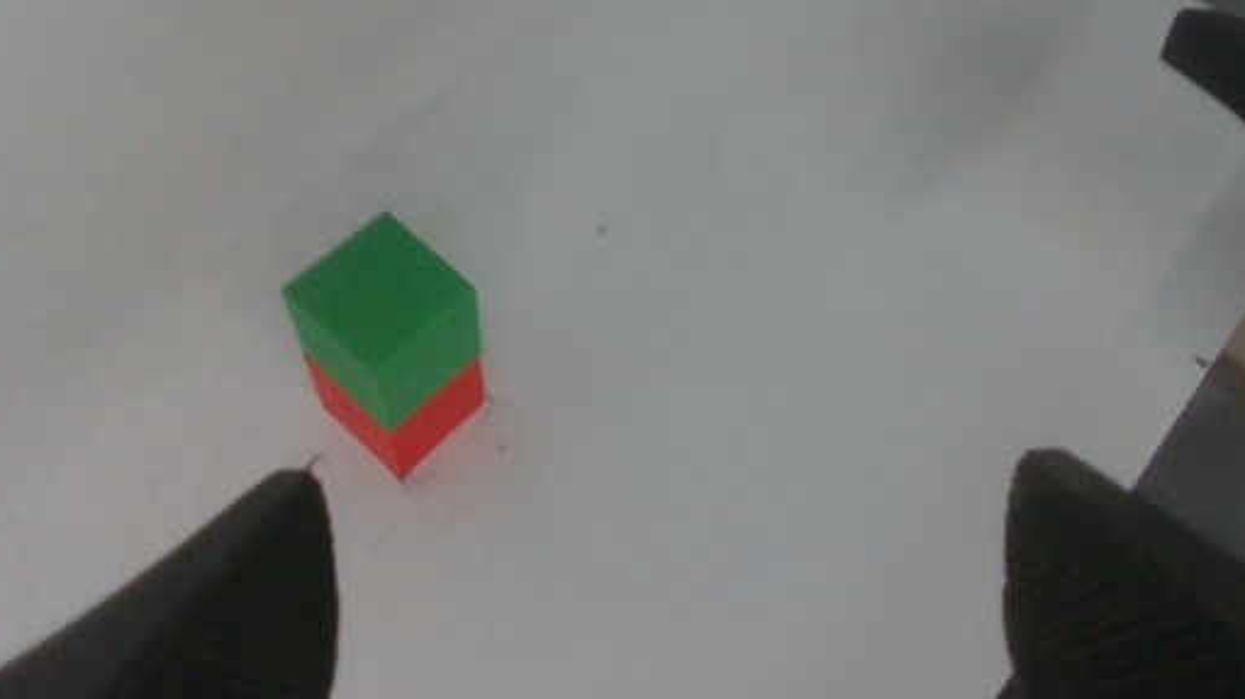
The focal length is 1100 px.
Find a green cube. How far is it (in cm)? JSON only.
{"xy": [383, 305], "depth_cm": 40.6}
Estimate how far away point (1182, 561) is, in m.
0.091
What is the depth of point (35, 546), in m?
0.452
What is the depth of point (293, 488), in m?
0.111
